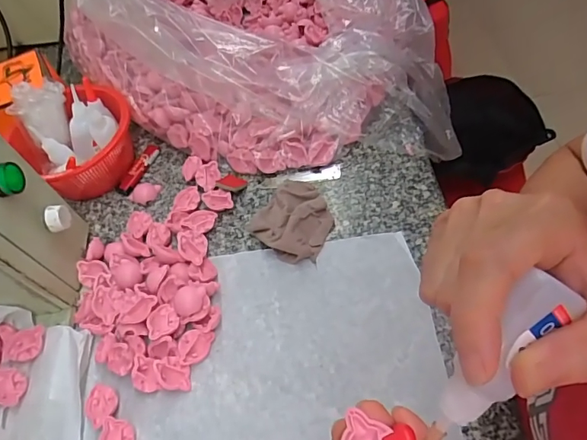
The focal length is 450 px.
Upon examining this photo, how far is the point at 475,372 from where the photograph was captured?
6.14 inches

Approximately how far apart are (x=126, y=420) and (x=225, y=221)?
0.219 m

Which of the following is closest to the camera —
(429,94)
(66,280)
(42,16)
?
(66,280)

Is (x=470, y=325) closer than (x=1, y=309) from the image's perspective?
Yes

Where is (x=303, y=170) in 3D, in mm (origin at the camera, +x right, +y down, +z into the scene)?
(12, -59, 531)

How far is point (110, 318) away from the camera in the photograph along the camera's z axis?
0.442 meters

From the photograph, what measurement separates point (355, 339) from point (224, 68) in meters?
0.330

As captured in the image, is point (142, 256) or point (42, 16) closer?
point (142, 256)

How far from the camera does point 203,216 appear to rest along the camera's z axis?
0.502m

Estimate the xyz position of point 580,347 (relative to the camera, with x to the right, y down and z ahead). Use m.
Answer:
(0.099, 0.044, 0.156)

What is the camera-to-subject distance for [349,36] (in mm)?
542

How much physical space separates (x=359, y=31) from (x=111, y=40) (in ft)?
1.045

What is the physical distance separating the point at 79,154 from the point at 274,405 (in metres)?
0.378

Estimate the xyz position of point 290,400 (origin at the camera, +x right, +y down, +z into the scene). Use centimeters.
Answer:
(-0.3, 15.6, 39.2)

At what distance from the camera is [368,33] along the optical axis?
0.536 meters

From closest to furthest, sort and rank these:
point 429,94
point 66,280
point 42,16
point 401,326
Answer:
1. point 401,326
2. point 66,280
3. point 429,94
4. point 42,16

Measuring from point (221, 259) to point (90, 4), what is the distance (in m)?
0.339

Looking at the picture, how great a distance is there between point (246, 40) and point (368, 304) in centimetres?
33.4

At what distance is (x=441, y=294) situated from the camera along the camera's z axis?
182mm

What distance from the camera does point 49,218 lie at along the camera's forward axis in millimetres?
427

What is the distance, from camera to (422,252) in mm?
456

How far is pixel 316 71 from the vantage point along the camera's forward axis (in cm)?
52.1

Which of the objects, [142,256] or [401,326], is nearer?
[401,326]
